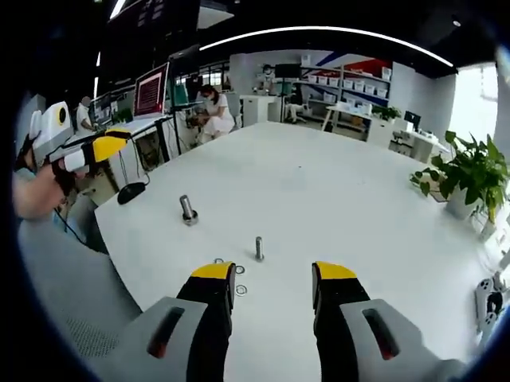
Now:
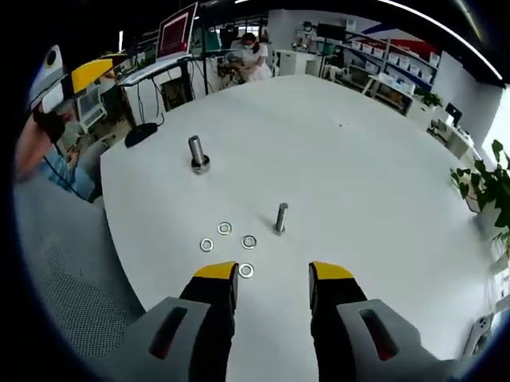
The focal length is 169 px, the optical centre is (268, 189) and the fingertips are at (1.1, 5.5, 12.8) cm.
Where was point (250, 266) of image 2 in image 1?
[243, 287]
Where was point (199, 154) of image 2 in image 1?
[189, 210]
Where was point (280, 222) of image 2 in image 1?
[259, 252]
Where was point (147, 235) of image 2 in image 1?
[154, 276]
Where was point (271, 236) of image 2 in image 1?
[255, 264]
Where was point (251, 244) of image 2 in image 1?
[241, 272]
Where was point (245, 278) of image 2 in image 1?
[240, 296]
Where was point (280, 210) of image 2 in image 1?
[257, 242]
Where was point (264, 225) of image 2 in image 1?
[248, 256]
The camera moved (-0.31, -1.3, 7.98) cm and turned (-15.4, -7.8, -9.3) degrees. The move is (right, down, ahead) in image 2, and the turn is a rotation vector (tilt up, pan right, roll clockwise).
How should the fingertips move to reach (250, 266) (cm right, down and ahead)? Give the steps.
Match in image 1: (243, 287)
Lens distortion: too large to triangulate
Depth by eye: about 19.6 cm
Right of the camera: about -2.4 cm
Down from the camera: about 9.7 cm
From the fingertips = (right, down, depth) - fingertips = (-2.4, 9.7, 19.6) - (1.1, 5.5, 12.8) = (-3.5, 4.2, 6.8) cm
Would closing now pinch that exact spot? no
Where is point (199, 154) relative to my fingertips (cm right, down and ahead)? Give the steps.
Match in image 1: (189, 210)
Lens distortion: too large to triangulate
Depth by eye: about 26.7 cm
Right of the camera: about -11.9 cm
Down from the camera: about -6.0 cm
From the fingertips = (right, down, depth) - fingertips = (-11.9, -6.0, 26.7) - (1.1, 5.5, 12.8) = (-13.0, -11.5, 13.9) cm
Would closing now pinch that exact spot? no
